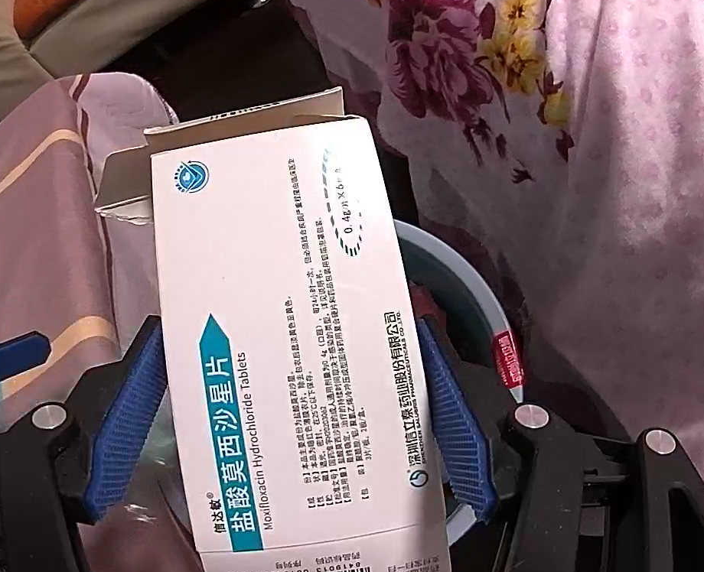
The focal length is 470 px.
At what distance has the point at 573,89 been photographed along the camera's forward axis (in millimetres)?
174

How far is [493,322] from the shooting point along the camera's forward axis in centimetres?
25.2

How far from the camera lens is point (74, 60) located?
95.0cm

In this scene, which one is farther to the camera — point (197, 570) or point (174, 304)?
point (197, 570)

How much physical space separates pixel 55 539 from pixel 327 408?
64 mm

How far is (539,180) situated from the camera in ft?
0.764

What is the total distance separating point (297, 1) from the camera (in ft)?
1.550

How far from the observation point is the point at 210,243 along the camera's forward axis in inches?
4.29

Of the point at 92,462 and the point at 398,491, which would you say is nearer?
the point at 92,462

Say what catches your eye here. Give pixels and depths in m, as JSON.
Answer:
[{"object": "floral bed cover", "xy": [644, 97], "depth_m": 0.148}, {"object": "striped pink-and-grey cloth", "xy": [17, 265], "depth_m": 0.301}, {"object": "white medicine box", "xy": [300, 365], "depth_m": 0.103}, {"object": "sofa", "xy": [55, 5], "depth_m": 0.802}]

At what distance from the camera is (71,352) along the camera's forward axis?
0.847 ft

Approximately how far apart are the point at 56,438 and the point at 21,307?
0.289m

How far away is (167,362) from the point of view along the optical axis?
0.101m

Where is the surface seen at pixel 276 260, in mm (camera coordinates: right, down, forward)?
(-17, -6, 109)

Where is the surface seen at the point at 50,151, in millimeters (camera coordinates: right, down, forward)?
(-268, -113, 344)

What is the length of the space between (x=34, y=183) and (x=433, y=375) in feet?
1.263

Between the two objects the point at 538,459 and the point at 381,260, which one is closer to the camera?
the point at 538,459
